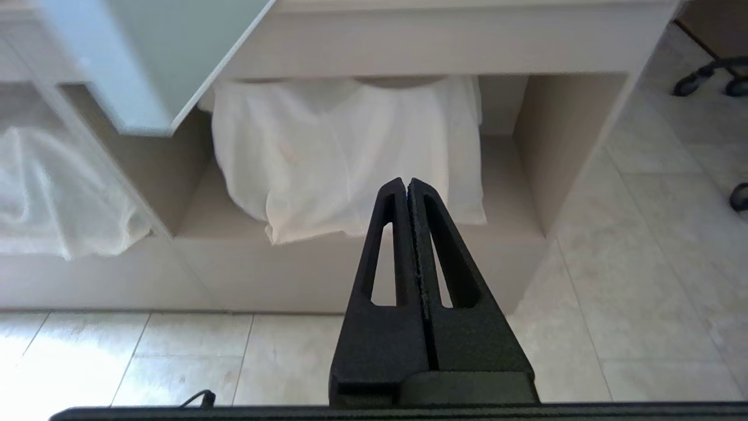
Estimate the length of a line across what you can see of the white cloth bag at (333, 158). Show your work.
Real size: about 53.3 cm
Endpoints: (218, 164), (479, 151)
Size in the image = sqrt((479 - 218)^2 + (164 - 151)^2) = 261 px
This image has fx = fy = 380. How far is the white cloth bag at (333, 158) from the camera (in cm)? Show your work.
Distance = focal length * real size / size in the image = 380 * 53.3 / 261 = 77.6 cm
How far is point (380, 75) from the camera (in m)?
0.521
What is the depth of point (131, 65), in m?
0.219
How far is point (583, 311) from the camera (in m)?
1.125
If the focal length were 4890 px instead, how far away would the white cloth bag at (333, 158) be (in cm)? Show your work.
Distance = focal length * real size / size in the image = 4890 * 53.3 / 261 = 998.6 cm
